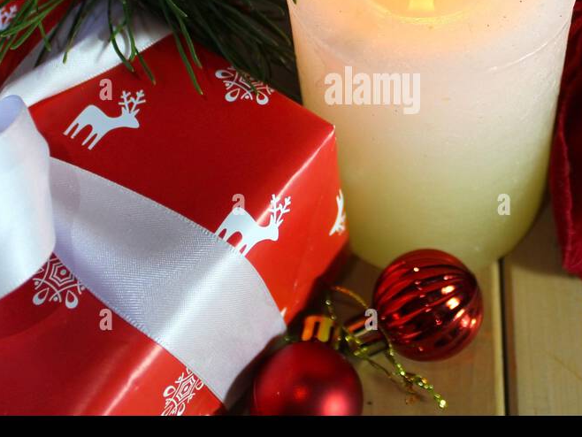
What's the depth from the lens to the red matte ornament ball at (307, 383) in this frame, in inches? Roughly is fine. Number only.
15
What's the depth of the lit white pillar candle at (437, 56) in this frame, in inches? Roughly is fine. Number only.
14
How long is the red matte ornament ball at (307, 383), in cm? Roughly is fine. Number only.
3
